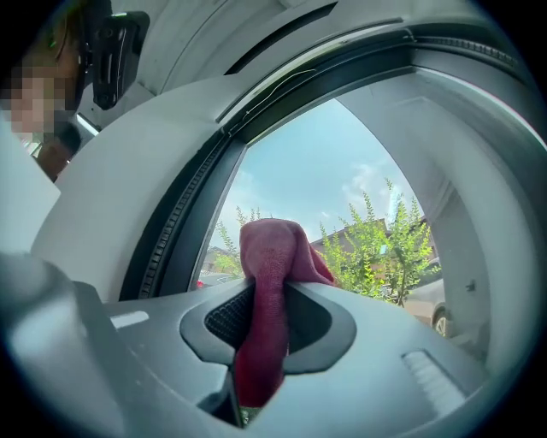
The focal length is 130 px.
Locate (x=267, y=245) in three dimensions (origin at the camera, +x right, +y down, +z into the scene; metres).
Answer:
(-0.005, 0.023, 0.102)

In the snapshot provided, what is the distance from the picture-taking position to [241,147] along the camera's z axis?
456mm

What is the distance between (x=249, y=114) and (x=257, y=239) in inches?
17.15

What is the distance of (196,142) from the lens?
349 millimetres

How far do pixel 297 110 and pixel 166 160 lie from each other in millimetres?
423

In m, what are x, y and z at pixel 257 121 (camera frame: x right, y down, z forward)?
(-0.053, -0.323, 0.380)

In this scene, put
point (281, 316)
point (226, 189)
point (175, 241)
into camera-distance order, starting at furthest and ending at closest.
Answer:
point (226, 189)
point (175, 241)
point (281, 316)

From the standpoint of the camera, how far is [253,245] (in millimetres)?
108

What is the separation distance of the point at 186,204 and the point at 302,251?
0.277 metres

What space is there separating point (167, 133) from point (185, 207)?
0.242 meters

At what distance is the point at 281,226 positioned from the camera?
10.9 cm

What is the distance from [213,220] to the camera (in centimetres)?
31.7

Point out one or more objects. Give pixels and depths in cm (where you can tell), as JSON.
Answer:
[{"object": "pane", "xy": [343, 184]}, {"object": "cloth", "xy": [267, 274], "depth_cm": 9.3}]

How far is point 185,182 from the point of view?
0.281m

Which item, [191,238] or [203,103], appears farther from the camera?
[203,103]

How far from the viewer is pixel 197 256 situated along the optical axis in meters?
0.253

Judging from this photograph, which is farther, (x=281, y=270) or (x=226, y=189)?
(x=226, y=189)

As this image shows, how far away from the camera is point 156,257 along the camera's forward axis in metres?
0.190
